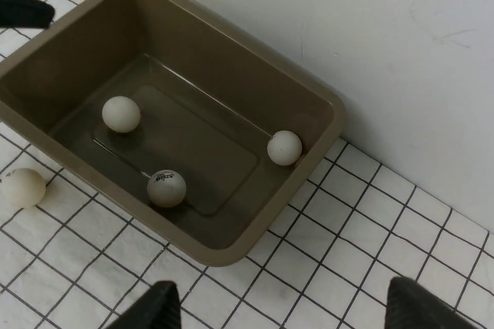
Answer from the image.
<question>How wide is the plain white ball at (121, 111) from the gripper's point of view? Report lengths in millimetres.</question>
<answer>about 41 mm</answer>
<question>Estimate the camera's range to the plain white ball at (121, 111). Report lengths in millimetres.</question>
<answer>about 516 mm</answer>
